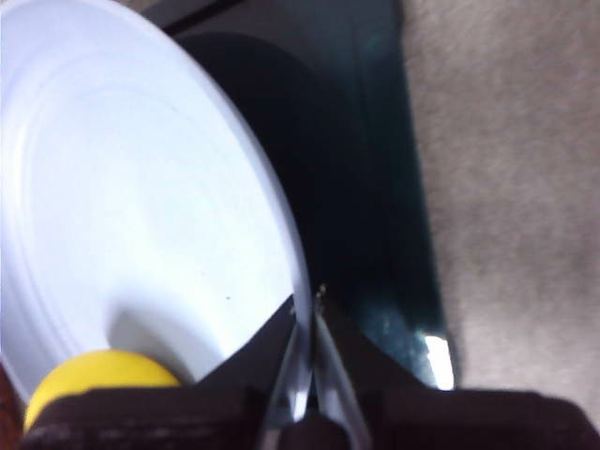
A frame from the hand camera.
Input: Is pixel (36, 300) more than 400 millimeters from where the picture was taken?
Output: no
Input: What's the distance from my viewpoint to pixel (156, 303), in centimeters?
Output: 18.4 centimeters
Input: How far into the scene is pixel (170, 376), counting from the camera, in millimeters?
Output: 178 millimeters
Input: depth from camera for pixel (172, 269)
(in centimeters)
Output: 17.4 centimeters
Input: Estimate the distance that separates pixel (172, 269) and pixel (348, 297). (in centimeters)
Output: 7.6 centimeters
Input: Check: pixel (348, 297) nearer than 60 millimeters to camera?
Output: no
